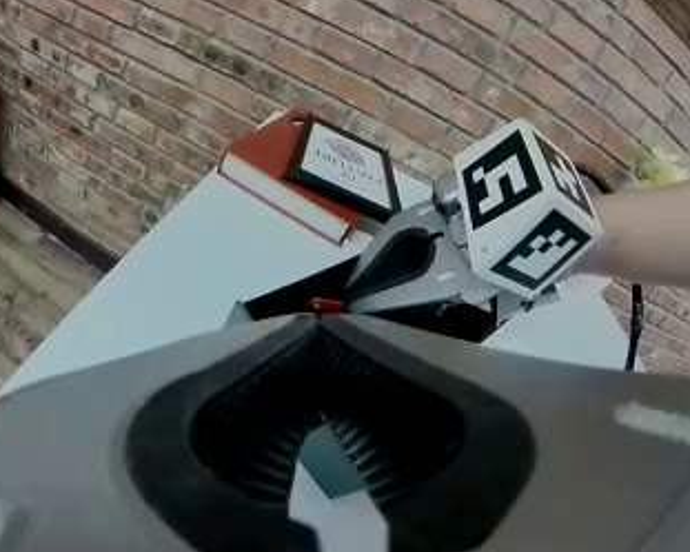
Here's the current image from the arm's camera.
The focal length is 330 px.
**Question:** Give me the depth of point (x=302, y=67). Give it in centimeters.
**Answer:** 52.4 cm

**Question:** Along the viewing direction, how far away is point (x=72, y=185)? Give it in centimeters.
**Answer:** 77.3 cm

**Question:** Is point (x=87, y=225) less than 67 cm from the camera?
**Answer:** no

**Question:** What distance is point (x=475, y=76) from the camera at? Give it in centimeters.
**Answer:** 51.4 cm

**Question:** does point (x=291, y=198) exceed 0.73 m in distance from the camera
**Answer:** no

